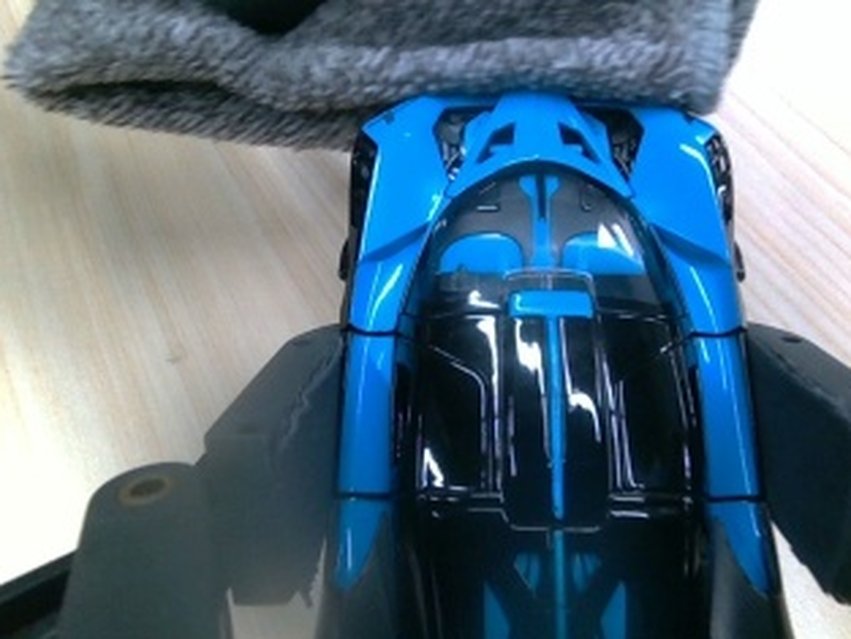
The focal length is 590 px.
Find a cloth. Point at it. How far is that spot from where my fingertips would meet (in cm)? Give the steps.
Where the fingertips would meet: pixel (532, 360), depth: about 11.2 cm
Cloth: pixel (360, 63), depth: about 11.7 cm
Forward = object depth - fingertip depth = 11.7 - 11.2 = 0.5 cm
Right of the fingertips: about -3.4 cm
Down from the fingertips: about -5.9 cm
Distance = sqrt(forward^2 + right^2 + down^2) = sqrt(0.5^2 + (-3.4)^2 + (-5.9)^2) = 6.8 cm
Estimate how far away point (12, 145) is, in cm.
21.2
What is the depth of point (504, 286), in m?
0.081
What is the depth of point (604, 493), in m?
0.073
